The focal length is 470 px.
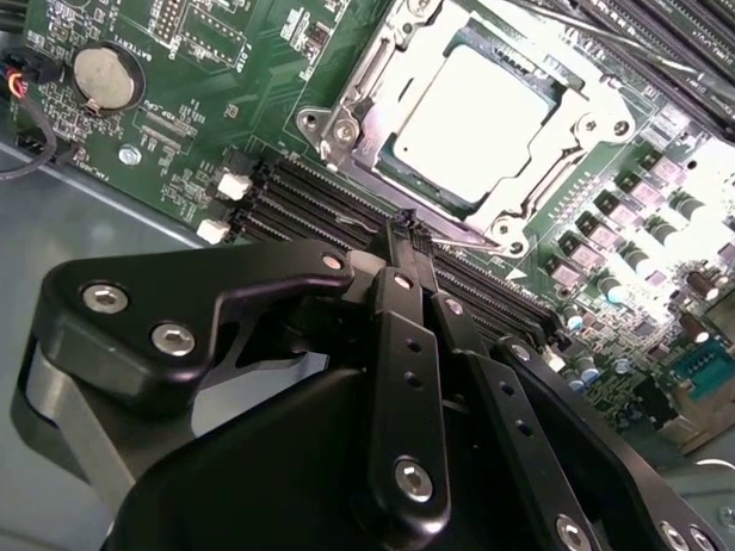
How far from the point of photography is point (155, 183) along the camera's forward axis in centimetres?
18.2

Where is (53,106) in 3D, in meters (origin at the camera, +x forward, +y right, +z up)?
(0.168, -0.114, 0.061)

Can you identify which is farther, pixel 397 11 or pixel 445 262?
pixel 445 262

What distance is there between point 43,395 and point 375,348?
0.180 feet

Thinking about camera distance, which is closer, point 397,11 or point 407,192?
point 397,11

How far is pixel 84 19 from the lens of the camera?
15.3 cm

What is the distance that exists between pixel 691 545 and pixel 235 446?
7.7 centimetres

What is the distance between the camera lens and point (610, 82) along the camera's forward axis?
0.501 feet

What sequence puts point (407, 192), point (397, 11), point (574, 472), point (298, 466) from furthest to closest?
point (407, 192) > point (397, 11) > point (574, 472) > point (298, 466)

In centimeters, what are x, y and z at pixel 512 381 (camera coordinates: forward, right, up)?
(9.9, 3.1, -2.2)

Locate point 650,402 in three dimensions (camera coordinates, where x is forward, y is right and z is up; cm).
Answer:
(21.7, 13.1, -5.9)

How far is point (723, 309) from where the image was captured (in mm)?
198

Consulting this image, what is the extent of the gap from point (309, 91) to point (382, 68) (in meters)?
0.027

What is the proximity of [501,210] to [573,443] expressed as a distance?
0.098 meters

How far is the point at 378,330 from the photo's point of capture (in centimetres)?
9.4

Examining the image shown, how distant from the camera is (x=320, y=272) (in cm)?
10.6

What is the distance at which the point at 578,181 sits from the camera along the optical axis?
0.176 m

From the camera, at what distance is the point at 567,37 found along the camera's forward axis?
15.0 cm

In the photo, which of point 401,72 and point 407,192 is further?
point 407,192

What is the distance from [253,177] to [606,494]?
5.50 inches

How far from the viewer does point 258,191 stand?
0.573 ft

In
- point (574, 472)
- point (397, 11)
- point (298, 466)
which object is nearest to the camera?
point (298, 466)

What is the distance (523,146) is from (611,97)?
3.3 cm
